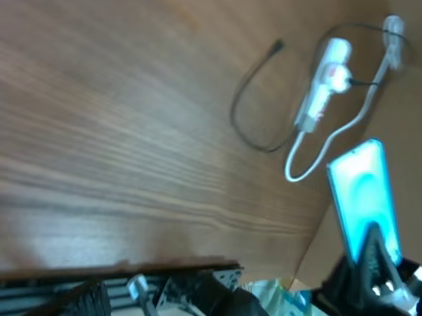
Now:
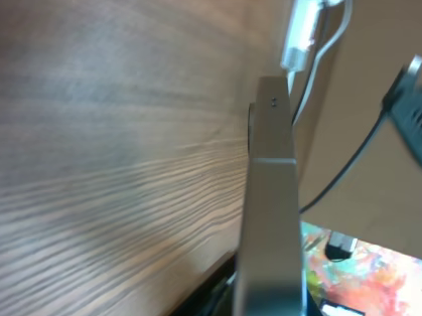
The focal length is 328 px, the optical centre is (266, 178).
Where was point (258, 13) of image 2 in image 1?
[277, 80]
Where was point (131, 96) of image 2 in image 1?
[182, 91]
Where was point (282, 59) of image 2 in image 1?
[295, 120]
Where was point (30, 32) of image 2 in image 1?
[148, 42]
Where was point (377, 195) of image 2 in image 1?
hidden
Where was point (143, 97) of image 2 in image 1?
[189, 94]
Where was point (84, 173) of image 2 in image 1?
[145, 118]
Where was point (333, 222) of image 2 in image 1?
hidden
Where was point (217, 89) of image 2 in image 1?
[237, 114]
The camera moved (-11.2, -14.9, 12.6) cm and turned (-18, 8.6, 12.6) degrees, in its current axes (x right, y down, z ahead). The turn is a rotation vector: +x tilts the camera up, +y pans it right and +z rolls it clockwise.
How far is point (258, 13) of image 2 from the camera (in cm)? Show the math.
Match in image 1: (277, 80)
Lens distortion: small
Without the rotation = (277, 80) rotated by (18, -8.6, -12.6) degrees = (187, -44)
Disparity in x = 187 − 258 = -71 px
Pixels from centre = 187 − 266 = -79 px
Depth = (focal length × move right − pixels from centre × move ahead) / disparity = (328 × (-11.2) − (-79) × 12.6) / (-71) = (-3673.6 − (-995.4)) / (-71) = -2678.2 / (-71) = 37.7 cm
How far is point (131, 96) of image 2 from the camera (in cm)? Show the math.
Match in image 1: (182, 91)
Lens distortion: small
Without the rotation = (182, 91) rotated by (18, -8.6, -12.6) degrees = (76, -10)
Disparity in y = -10 − 96 = -106 px
Pixels from centre = -10 − 178 = -188 px
Depth = (focal length × move down − pixels from centre × move ahead) / disparity = (328 × (-14.9) − (-188) × 12.6) / (-106) = (-4887.2 − (-2368.8)) / (-106) = -2518.4 / (-106) = 23.8 cm
